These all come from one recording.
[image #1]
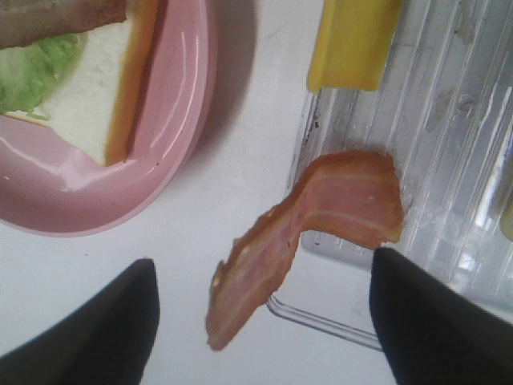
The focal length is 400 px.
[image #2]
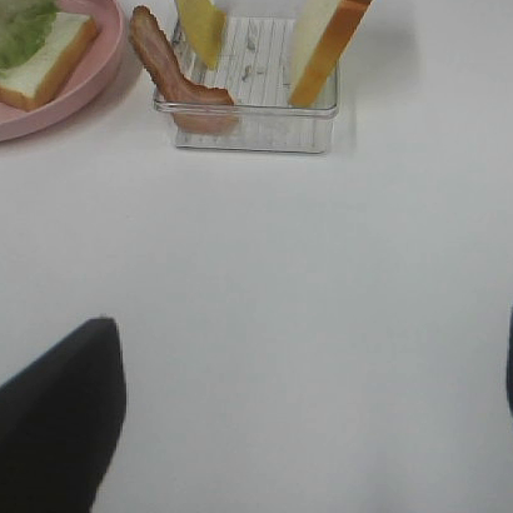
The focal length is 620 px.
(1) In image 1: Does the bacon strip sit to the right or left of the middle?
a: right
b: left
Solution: a
